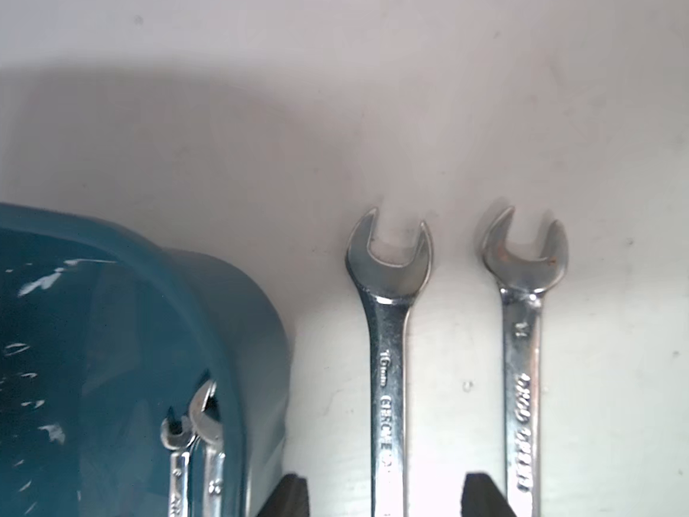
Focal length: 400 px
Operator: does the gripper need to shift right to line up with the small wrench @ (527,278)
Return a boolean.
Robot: True
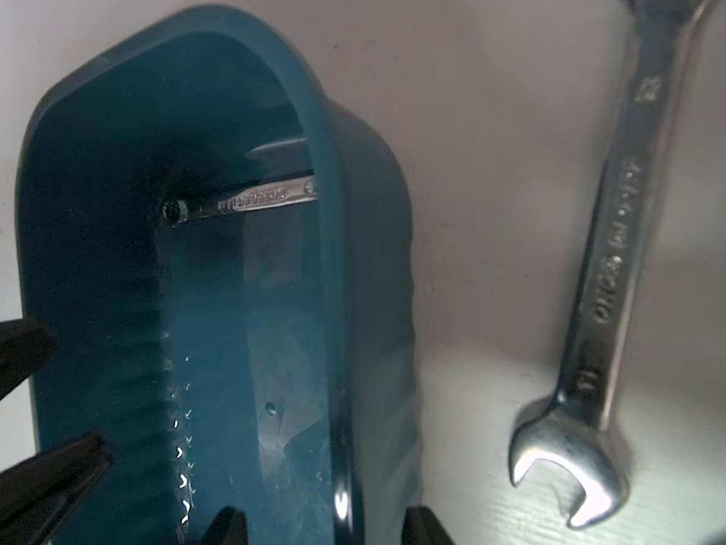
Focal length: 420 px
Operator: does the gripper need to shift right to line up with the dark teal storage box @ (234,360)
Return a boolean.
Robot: False
